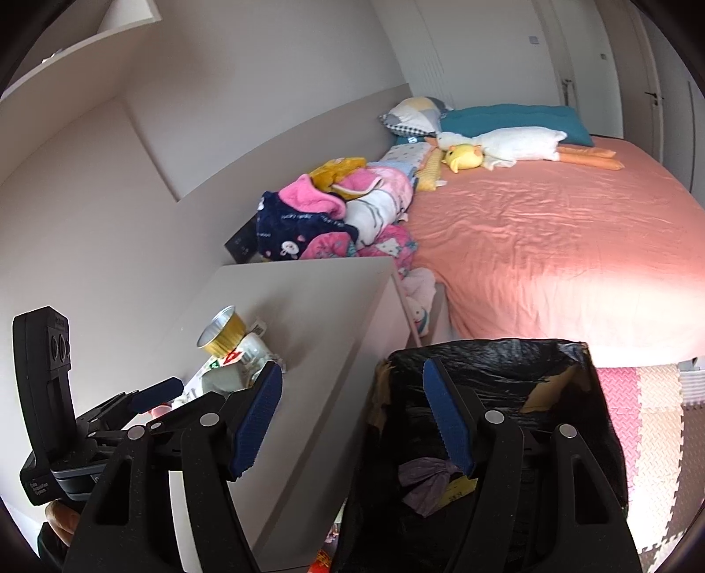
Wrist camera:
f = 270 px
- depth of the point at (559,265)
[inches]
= 24.4
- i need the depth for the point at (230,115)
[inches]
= 24.9
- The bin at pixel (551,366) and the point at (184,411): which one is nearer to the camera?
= point at (184,411)
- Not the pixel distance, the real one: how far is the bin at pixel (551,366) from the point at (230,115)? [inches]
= 39.1
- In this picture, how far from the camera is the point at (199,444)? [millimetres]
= 62
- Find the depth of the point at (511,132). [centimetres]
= 106.3
